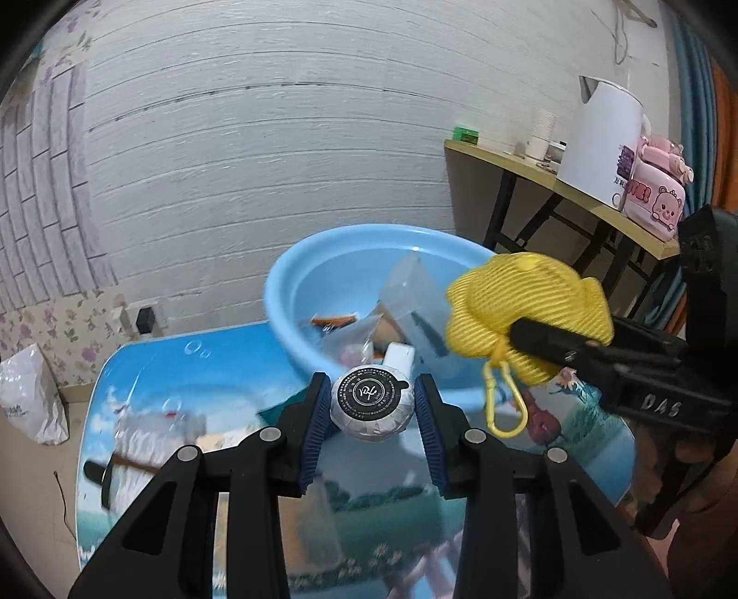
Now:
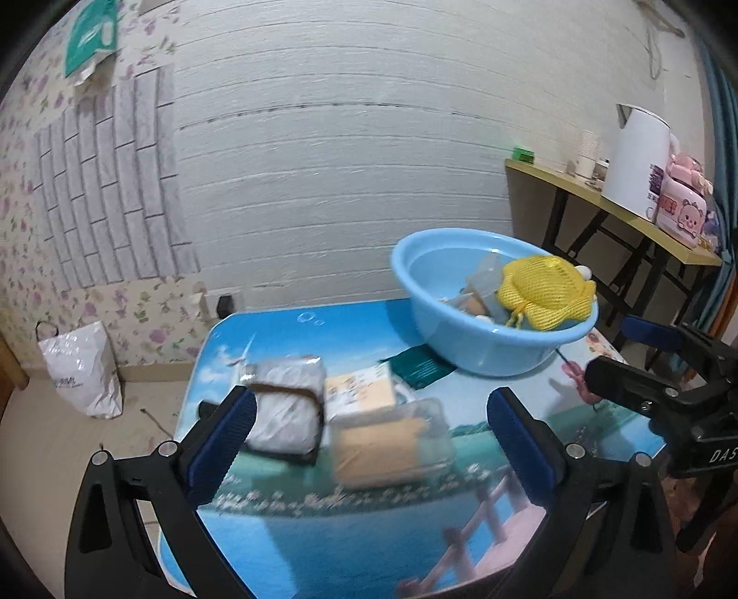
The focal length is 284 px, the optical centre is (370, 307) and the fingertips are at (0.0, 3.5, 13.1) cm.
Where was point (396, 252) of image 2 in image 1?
[275, 268]
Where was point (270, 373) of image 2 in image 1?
[132, 437]
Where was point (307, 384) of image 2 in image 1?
[159, 461]
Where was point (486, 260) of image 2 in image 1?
[403, 264]
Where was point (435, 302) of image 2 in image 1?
[303, 347]
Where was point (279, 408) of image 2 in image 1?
[137, 487]
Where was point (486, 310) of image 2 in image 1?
[403, 336]
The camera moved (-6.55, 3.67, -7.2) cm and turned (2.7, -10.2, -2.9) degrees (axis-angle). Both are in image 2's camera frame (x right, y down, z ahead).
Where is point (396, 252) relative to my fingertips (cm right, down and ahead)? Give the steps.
In image 1: (275, 268)
Lens distortion: small
With the camera's turn undone = (275, 268) rotated by (-2.7, 10.2, 2.9) degrees = (331, 280)
Parallax in x = 331 - 396 = -65 px
Pixels from centre = 331 - 370 = -39 px
Depth = (focal length * move right - pixels from centre * move ahead) / parallax = (284 * (-6.55) - (-39) * (-7.2)) / (-65) = (-1860.2 - 280.8) / (-65) = -2141 / (-65) = 32.9 cm
Right of the camera: about 3.1 cm
Down from the camera: about -6.5 cm
From the fingertips = (right, down, depth) - fingertips = (3.1, -6.5, 32.9) - (0.0, 3.5, 13.1) = (3.1, -10.0, 19.8) cm
Between the fingers? no
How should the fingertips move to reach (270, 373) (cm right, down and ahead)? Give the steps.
In image 1: (132, 437)
Lens distortion: too large to triangulate
Estimated depth: about 21.9 cm
Right of the camera: about -8.3 cm
Down from the camera: about 5.4 cm
From the fingertips = (right, down, depth) - fingertips = (-8.3, 5.4, 21.9) - (0.0, 3.5, 13.1) = (-8.3, 1.9, 8.8) cm
Between the fingers? no
